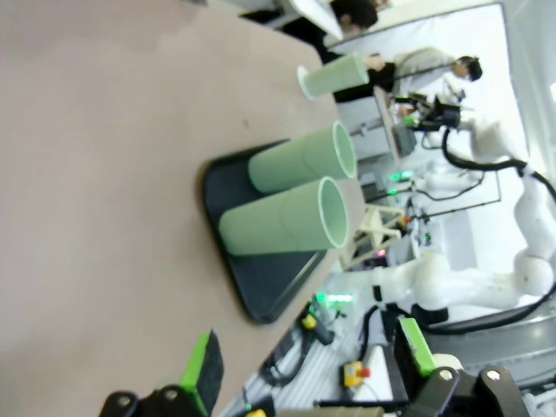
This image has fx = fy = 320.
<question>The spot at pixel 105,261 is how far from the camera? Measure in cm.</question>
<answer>I'd say 29.0 centimetres.</answer>
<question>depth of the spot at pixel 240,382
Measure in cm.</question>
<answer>Estimated at 41.2 centimetres.</answer>
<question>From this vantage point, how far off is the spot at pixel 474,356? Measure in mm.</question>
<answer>Looks like 3132 millimetres.</answer>
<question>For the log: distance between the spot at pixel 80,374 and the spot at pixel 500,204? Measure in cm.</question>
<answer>About 312.9 centimetres.</answer>
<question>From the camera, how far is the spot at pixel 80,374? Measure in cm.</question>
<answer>Maybe 23.4 centimetres.</answer>
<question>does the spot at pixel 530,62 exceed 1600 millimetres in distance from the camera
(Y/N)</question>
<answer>Y</answer>
